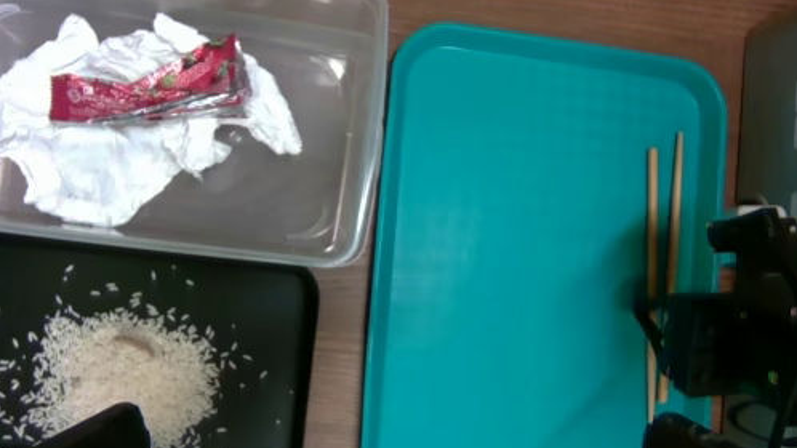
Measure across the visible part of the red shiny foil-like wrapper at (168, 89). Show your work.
Actual size ≈ 13.1 cm
Opposite edges: (49, 117), (243, 72)
Size in pixels = sqrt((243 - 49)^2 + (117 - 72)^2) = 199 px
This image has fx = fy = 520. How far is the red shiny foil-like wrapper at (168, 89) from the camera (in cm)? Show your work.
Depth = focal length * actual size / size in pixels = 520 * 13.1 / 199 = 34.2 cm
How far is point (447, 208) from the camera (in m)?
0.435
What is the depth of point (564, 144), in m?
0.453
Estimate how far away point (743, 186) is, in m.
0.475
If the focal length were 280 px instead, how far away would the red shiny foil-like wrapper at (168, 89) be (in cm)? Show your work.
Depth = focal length * actual size / size in pixels = 280 * 13.1 / 199 = 18.4 cm
